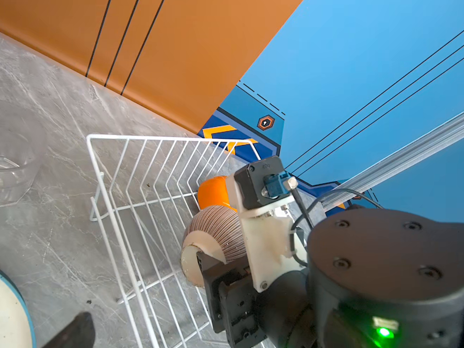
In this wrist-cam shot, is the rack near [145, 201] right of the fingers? No
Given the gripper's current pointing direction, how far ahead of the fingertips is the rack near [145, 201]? Looks like 29.4 cm.
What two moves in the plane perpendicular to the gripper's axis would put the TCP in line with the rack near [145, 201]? Shift 10.8 cm left and 11.1 cm down.
